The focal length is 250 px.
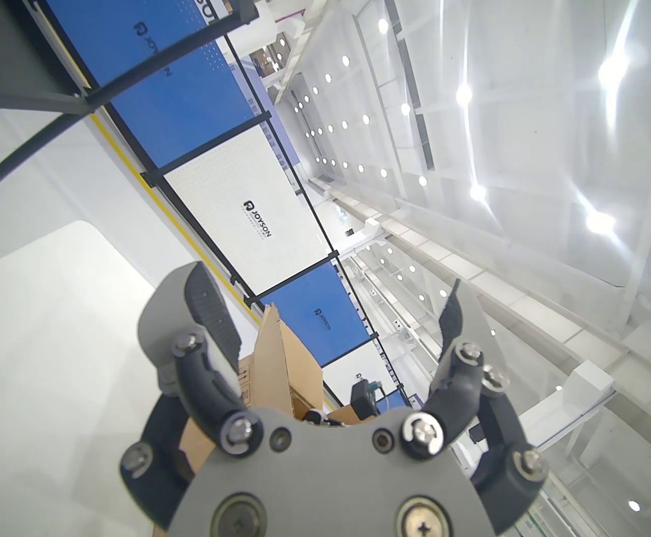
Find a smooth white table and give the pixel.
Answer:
(60, 330)

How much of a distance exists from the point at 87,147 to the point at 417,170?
1037.6cm

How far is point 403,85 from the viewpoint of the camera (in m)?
8.300

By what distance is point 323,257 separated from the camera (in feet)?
9.196

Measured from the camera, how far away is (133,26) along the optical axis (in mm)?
1595

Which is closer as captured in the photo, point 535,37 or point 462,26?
point 535,37

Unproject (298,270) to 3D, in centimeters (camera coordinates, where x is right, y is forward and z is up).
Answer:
(-30.2, 281.4, -2.2)

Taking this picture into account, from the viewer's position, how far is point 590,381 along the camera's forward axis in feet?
15.872

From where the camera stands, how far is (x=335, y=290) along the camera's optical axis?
3007mm

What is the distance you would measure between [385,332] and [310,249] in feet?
30.539

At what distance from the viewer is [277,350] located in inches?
12.45

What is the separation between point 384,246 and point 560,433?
32.122 ft

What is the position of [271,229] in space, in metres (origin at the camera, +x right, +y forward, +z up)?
(-0.563, 2.575, 0.410)

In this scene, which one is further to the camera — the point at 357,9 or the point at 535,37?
the point at 357,9

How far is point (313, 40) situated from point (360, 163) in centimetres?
596.0

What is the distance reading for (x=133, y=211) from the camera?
1.697 meters

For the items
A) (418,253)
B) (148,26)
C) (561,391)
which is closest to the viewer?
(148,26)

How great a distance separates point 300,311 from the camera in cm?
303.9
